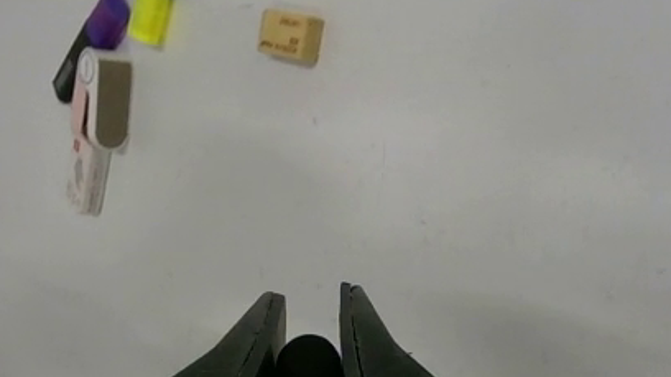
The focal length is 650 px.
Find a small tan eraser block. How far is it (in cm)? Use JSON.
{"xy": [291, 35], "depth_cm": 31.9}
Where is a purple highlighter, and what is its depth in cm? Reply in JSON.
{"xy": [101, 32], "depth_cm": 42.8}
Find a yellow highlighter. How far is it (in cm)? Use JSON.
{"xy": [153, 5], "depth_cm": 39.2}
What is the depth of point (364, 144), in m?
0.311
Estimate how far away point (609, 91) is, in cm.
23.5
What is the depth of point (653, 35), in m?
0.223
